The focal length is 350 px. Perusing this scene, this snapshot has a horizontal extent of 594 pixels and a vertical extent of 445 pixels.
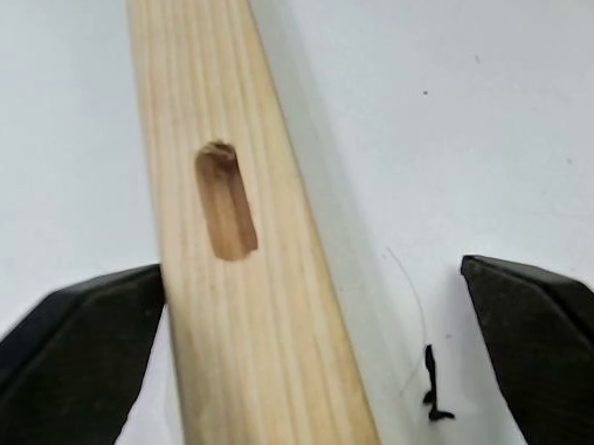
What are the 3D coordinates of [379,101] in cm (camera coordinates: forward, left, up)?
(13.1, -2.9, 4.3)

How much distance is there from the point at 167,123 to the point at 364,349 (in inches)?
3.34

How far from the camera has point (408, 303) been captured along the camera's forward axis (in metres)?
0.10

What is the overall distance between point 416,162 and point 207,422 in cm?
9.8

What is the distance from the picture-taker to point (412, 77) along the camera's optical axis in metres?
0.13

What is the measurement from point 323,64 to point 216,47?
46 millimetres

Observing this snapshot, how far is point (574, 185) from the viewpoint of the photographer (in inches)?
4.48

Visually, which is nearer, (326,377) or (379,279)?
(326,377)

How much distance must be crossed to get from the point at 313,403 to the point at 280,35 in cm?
13.4

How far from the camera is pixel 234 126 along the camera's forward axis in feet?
0.33

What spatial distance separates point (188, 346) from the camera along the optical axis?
7.7cm

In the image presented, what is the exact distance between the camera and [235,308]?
0.254 feet

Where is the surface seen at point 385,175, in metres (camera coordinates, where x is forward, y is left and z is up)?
(0.118, -0.029, 0.015)

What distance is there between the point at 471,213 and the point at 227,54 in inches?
3.43

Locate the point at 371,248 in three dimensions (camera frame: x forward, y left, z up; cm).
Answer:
(10.9, -2.3, -0.8)

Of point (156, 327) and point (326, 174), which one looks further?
point (326, 174)

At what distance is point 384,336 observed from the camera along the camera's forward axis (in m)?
0.10

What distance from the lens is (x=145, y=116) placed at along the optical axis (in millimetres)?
105

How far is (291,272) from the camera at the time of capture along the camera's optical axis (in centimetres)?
8.1

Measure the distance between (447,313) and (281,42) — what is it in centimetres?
11.6

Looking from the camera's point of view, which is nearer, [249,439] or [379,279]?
[249,439]
